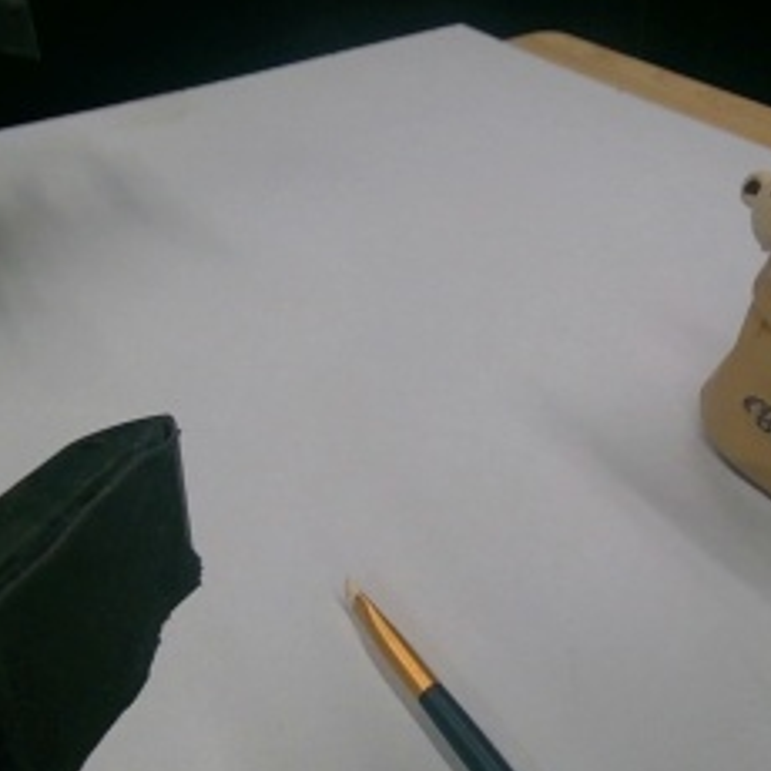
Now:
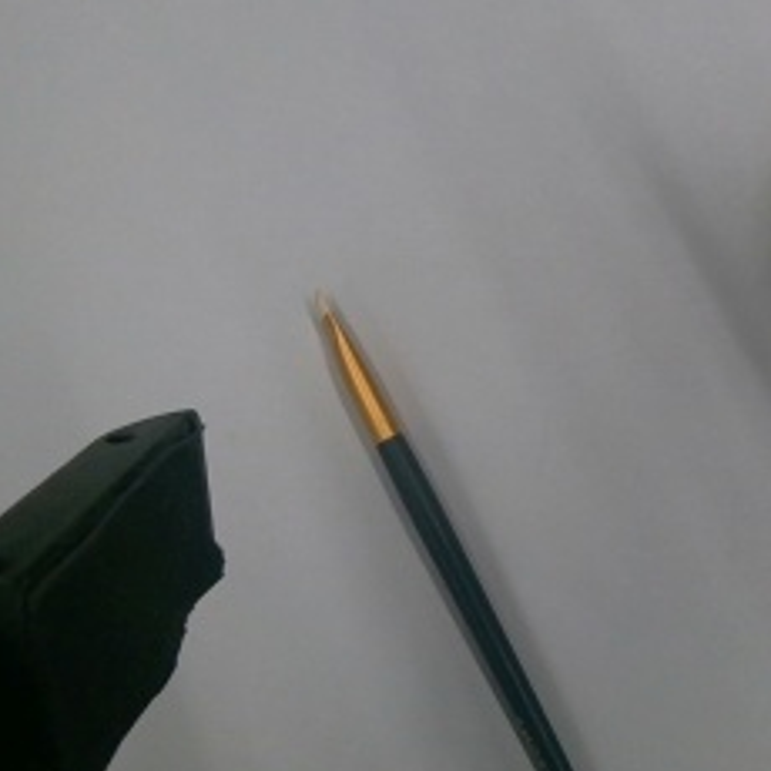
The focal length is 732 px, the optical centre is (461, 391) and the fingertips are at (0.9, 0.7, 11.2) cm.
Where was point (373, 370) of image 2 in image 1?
[403, 637]
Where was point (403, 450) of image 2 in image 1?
[444, 696]
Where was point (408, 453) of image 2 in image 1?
[448, 698]
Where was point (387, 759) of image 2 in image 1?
out of view
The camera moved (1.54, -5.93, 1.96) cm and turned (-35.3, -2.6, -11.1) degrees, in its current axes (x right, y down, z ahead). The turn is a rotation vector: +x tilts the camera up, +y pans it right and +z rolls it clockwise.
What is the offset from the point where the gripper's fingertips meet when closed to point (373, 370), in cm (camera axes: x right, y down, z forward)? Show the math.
In image 1: (403, 637)
Lens distortion: small
Without the rotation = (403, 637) rotated by (35.3, 2.6, 11.1) degrees = (436, 161)
Disparity in y = 161 - 370 = -209 px
Pixels from centre = 161 - 391 = -230 px
Depth = (focal length · move down - pixels from centre · move ahead) / disparity = (732 · (-5.93) - (-230) · 1.96) / (-209) = (-4340.76 - (-450.8)) / (-209) = -3889.96 / (-209) = 18.6 cm
Right of the camera = (x - centre x) · depth / focal length = (373 - 461) · 18.6 / 732 = -2.2 cm
Down from the camera = (y - centre y) · depth / focal length = (370 - 391) · 18.6 / 732 = -0.5 cm
Offset = (right, down, depth) - fingertips = (-2.2, -0.5, 18.6) - (0.9, 0.7, 11.2) = (-3.1, -1.2, 7.4) cm
Between the fingers? no
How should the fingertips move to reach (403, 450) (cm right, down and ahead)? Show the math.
In image 1: (444, 696)
Lens distortion: small
Without the rotation = (444, 696) rotated by (35.3, 2.6, 11.1) degrees = (466, 224)
Disparity in y = 224 - 450 = -226 px
Pixels from centre = 224 - 391 = -167 px
Depth = (focal length · move down - pixels from centre · move ahead) / disparity = (732 · (-5.93) - (-167) · 1.96) / (-226) = (-4340.76 - (-327.32)) / (-226) = -4013.44 / (-226) = 17.8 cm
Right of the camera = (x - centre x) · depth / focal length = (403 - 461) · 17.8 / 732 = -1.4 cm
Down from the camera = (y - centre y) · depth / focal length = (450 - 391) · 17.8 / 732 = 1.4 cm
Offset = (right, down, depth) - fingertips = (-1.4, 1.4, 17.8) - (0.9, 0.7, 11.2) = (-2.3, 0.7, 6.6) cm
Between the fingers? no
